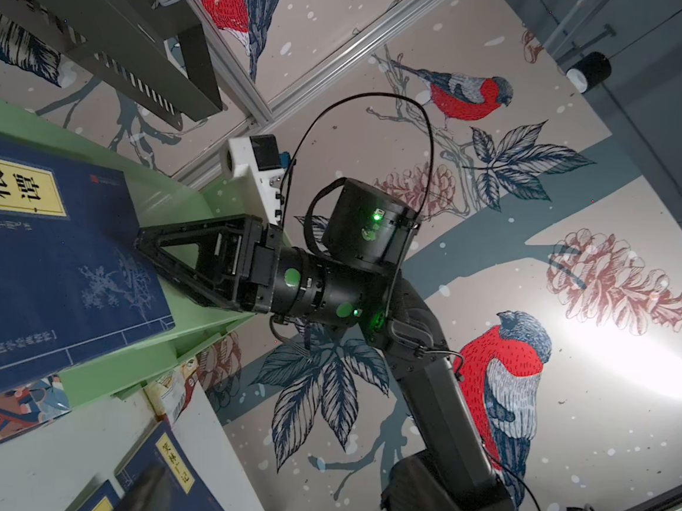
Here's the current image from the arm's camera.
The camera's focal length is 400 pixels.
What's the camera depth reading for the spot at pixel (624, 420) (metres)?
~0.837 m

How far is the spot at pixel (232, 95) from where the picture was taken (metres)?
~0.756 m

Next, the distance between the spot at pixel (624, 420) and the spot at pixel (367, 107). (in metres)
~0.747 m

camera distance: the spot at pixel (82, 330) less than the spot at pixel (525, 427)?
yes

